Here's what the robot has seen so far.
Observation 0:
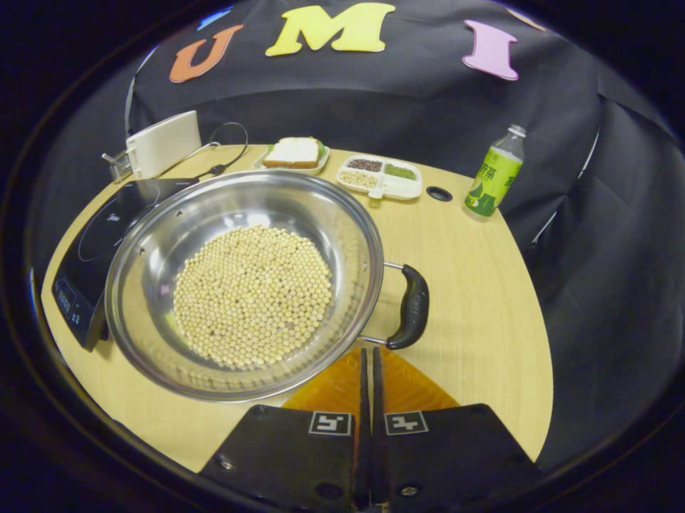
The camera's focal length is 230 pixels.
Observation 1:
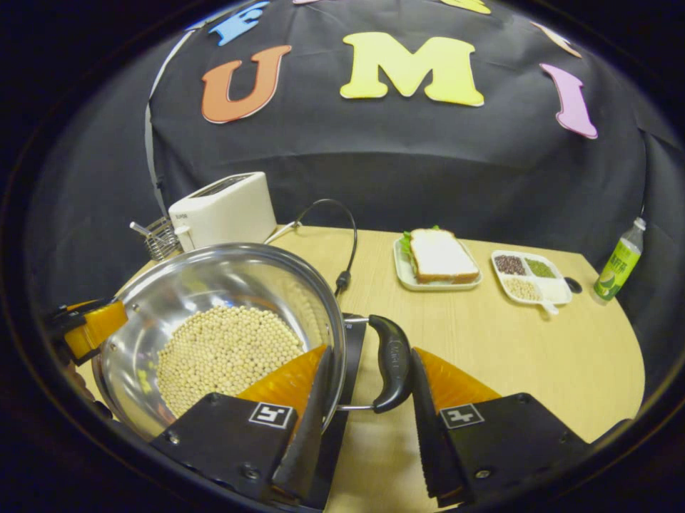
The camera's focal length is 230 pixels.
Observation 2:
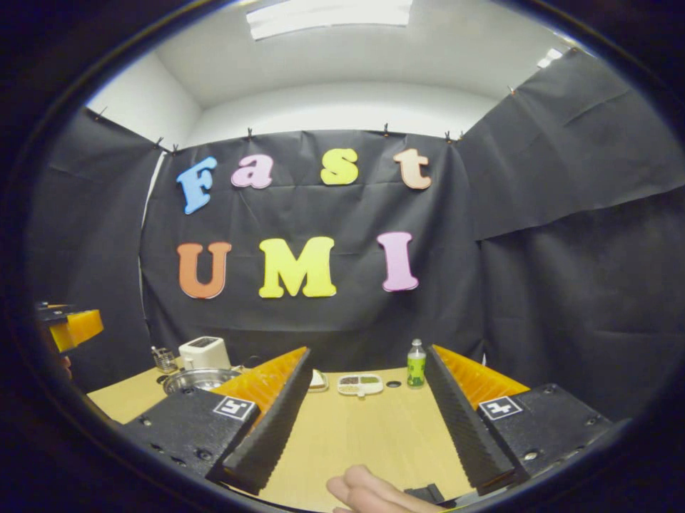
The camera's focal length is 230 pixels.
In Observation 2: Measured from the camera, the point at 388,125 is 1279 millimeters away.
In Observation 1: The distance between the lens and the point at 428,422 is 61 millimeters.
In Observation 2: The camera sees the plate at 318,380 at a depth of 712 millimeters.
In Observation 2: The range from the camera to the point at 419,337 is 1018 millimeters.
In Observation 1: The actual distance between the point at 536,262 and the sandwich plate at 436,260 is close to 259 millimeters.
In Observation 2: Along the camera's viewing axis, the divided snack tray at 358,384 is 699 millimeters out.
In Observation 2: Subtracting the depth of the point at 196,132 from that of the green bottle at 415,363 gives -629 millimeters.
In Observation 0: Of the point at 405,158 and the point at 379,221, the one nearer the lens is the point at 379,221.
